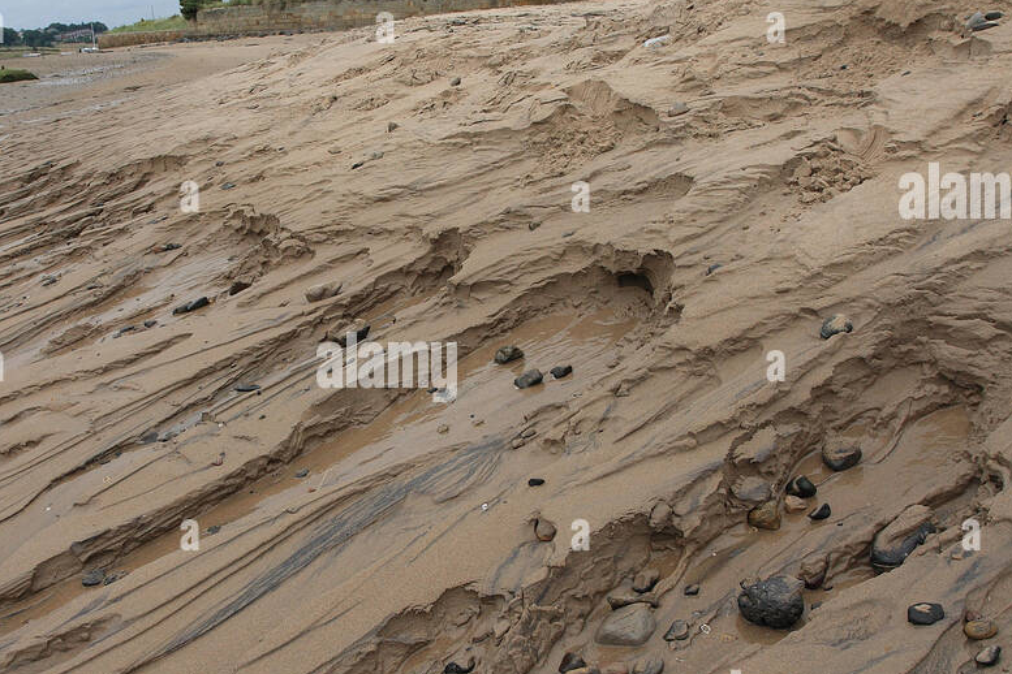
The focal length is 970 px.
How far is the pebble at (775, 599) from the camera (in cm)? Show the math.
Opposite edges: (736, 602), (804, 602)
True size ≈ 22.0 cm
Size in pixels = 804 - 736 = 68 px
Distance from the camera = focal length · true size / size in pixels = 970 · 22.0 / 68 = 313.8 cm
